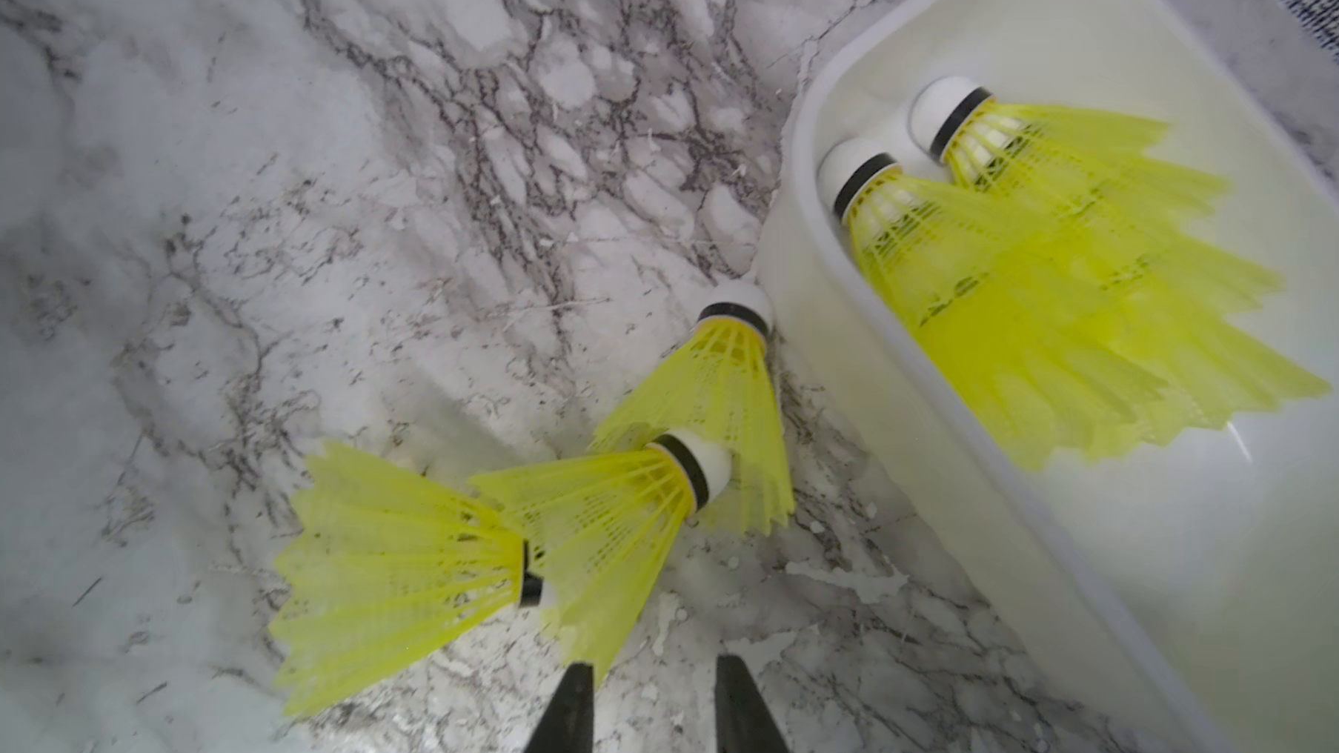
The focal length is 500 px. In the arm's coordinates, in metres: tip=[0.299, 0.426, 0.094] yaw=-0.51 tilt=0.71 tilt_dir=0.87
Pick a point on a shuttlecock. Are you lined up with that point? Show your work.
Shuttlecock: at (598, 513)
Where the gripper would land if it went straight down: (630, 649)
Gap right in the picture ≈ -0.010 m
Gap up in the picture ≈ 0.034 m
Picture right, in the arm's axes = (cos(yaw), sin(yaw)) = (cos(-0.51), sin(-0.51)) = (0.873, -0.488)
Picture up, in the arm's axes = (-sin(yaw), cos(yaw)) = (0.488, 0.873)
Move = gap right × picture right + gap up × picture up = -0.010 × (0.873, -0.488) + 0.034 × (0.488, 0.873) = (0.008, 0.035) m
Goal = tip + move = (0.299, 0.426) + (0.008, 0.035) = (0.307, 0.461) m
Distance to move = √(0.008² + 0.035²) = 0.036 m
Lined up (within 0.02 m)? 0.036 ≥ 0.02, so no
